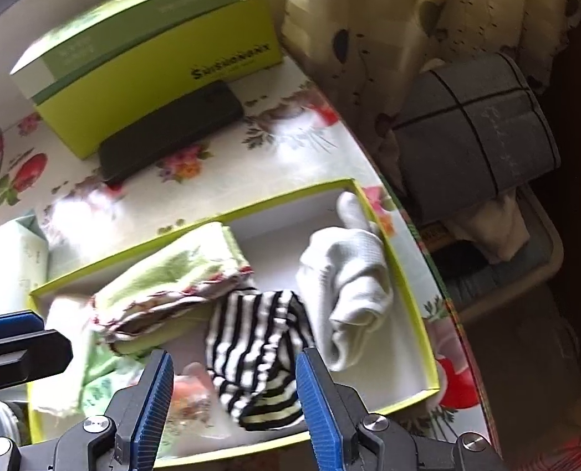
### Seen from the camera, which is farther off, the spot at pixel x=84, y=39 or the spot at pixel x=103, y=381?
spot at pixel x=84, y=39

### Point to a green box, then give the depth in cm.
x=150, y=55, 29 centimeters

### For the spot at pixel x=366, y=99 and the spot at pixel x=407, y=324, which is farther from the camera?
spot at pixel x=366, y=99

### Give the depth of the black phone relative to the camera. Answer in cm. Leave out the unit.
32

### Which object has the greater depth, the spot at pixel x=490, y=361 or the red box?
Red box not found.

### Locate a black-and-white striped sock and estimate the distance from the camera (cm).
x=261, y=353, 19 centimeters

